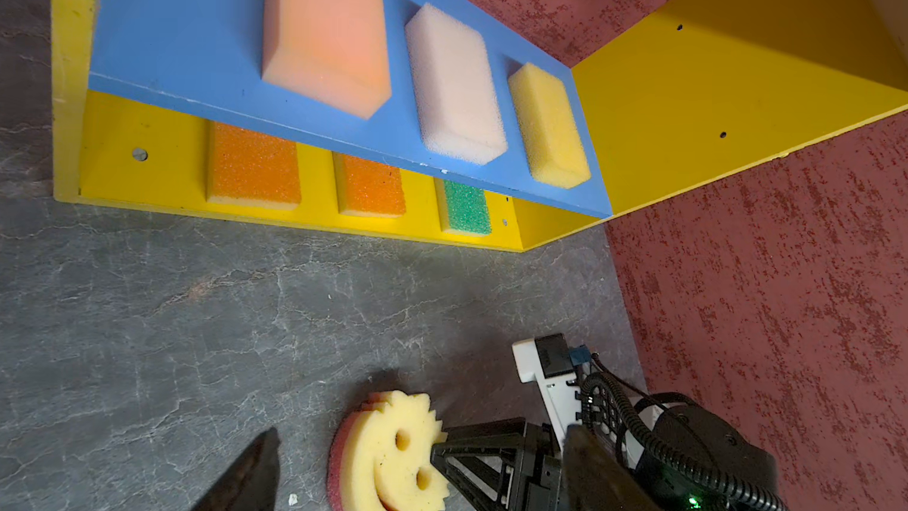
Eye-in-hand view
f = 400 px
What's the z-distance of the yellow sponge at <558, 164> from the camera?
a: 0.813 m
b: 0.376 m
b
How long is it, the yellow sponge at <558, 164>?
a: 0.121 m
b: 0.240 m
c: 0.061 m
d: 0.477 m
a
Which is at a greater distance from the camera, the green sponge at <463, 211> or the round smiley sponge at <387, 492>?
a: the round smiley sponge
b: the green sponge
b
